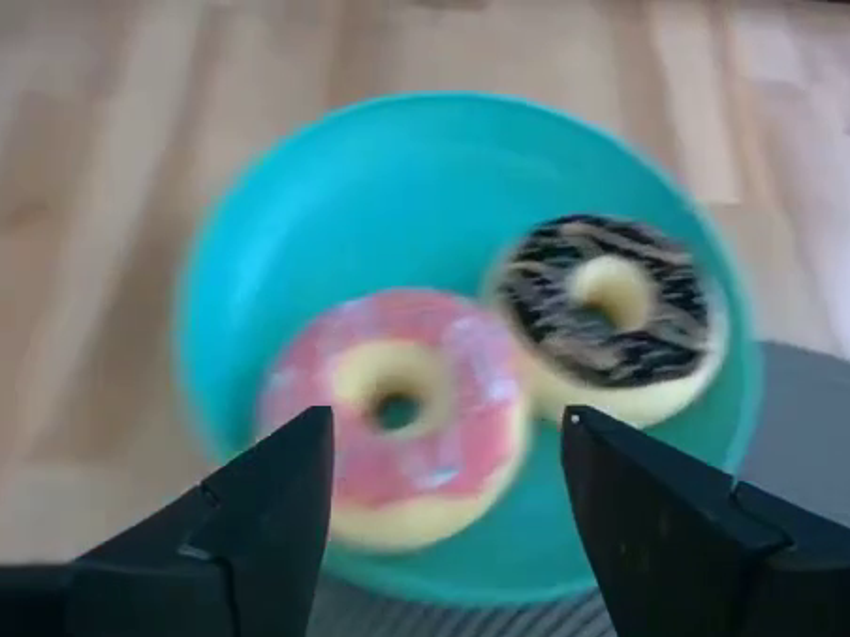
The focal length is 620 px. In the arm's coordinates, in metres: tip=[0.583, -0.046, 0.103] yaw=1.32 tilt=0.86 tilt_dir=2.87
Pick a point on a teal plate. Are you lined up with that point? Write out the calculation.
Teal plate: pixel (256, 282)
Spot straight below the gripper: (436, 519)
Gap right in the image ~ -0.063 m
Gap up in the image ~ 0.091 m
Image right, in the arm's axes = (cos(yaw), sin(yaw)) = (cos(1.32), sin(1.32)) = (0.248, 0.969)
Image up, in the arm's axes = (-sin(yaw), cos(yaw)) = (-0.969, 0.248)
Move = gap right * image right + gap up * image up = -0.063 * (0.248, 0.969) + 0.091 * (-0.969, 0.248) = (-0.104, -0.038) m
New position = tip + move = (0.583, -0.046) + (-0.104, -0.038) = (0.479, -0.084) m
Length of the move = sqrt((-0.104)**2 + (-0.038)**2) = 0.111 m
Lined up (within 0.02 m)? 0.111 >= 0.02, so no
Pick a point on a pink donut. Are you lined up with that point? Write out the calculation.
Pink donut: pixel (405, 433)
Spot straight below the gripper: (436, 519)
Gap right in the image ~ -0.008 m
Gap up in the image ~ 0.023 m
Image right, in the arm's axes = (cos(yaw), sin(yaw)) = (cos(1.32), sin(1.32)) = (0.248, 0.969)
Image up, in the arm's axes = (-sin(yaw), cos(yaw)) = (-0.969, 0.248)
Move = gap right * image right + gap up * image up = -0.008 * (0.248, 0.969) + 0.023 * (-0.969, 0.248) = (-0.024, -0.002) m
New position = tip + move = (0.583, -0.046) + (-0.024, -0.002) = (0.559, -0.048) m
Length of the move = sqrt((-0.024)**2 + (-0.002)**2) = 0.024 m
Lined up (within 0.02 m)? 0.024 >= 0.02, so no
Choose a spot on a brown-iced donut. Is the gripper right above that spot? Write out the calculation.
Brown-iced donut: pixel (613, 322)
Spot straight below the gripper: (436, 519)
Gap right in the image ~ 0.062 m
Gap up in the image ~ 0.067 m
Image right, in the arm's axes = (cos(yaw), sin(yaw)) = (cos(1.32), sin(1.32)) = (0.248, 0.969)
Image up, in the arm's axes = (-sin(yaw), cos(yaw)) = (-0.969, 0.248)
Move = gap right * image right + gap up * image up = 0.062 * (0.248, 0.969) + 0.067 * (-0.969, 0.248) = (-0.050, 0.077) m
New position = tip + move = (0.583, -0.046) + (-0.050, 0.077) = (0.533, 0.031) m
Length of the move = sqrt((-0.050)**2 + 0.077**2) = 0.092 m
Lined up (within 0.02 m)? 0.092 >= 0.02, so no
